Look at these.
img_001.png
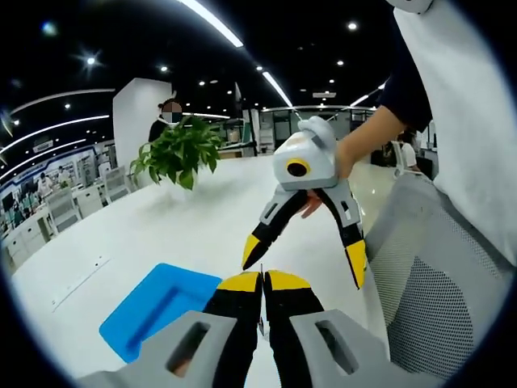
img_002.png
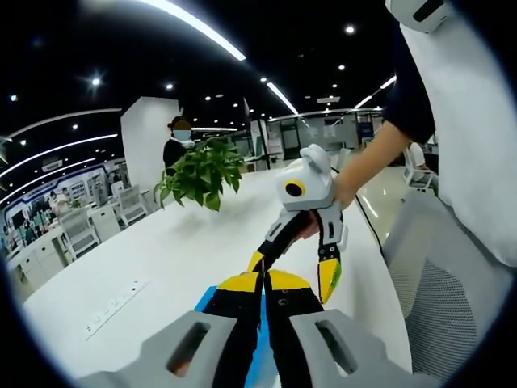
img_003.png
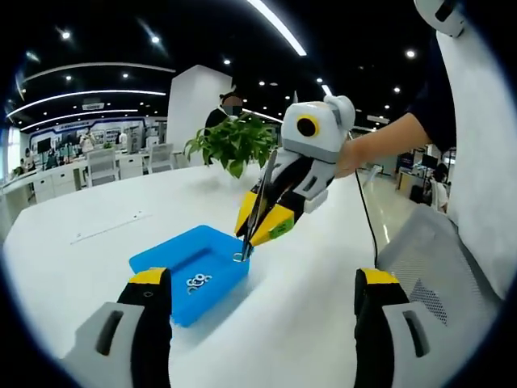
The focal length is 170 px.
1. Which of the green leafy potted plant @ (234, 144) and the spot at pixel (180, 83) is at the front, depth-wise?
green leafy potted plant @ (234, 144)
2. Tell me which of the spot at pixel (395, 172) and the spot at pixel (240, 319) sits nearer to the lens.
spot at pixel (240, 319)
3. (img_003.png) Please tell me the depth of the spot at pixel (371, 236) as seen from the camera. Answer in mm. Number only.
401
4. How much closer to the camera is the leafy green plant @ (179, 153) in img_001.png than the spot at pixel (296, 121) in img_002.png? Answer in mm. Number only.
4687
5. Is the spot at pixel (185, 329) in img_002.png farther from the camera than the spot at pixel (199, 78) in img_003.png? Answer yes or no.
no
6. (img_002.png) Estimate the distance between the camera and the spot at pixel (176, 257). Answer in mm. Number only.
464
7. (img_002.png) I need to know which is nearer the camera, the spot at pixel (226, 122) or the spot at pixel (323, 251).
spot at pixel (323, 251)
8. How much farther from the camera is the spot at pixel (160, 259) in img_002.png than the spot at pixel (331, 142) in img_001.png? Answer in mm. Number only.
266
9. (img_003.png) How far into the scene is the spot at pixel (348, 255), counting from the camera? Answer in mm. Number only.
324
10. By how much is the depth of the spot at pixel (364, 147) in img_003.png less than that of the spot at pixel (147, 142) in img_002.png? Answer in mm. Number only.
2271
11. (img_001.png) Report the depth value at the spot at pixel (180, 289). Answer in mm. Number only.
225
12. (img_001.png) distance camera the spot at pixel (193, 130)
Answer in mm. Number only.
589
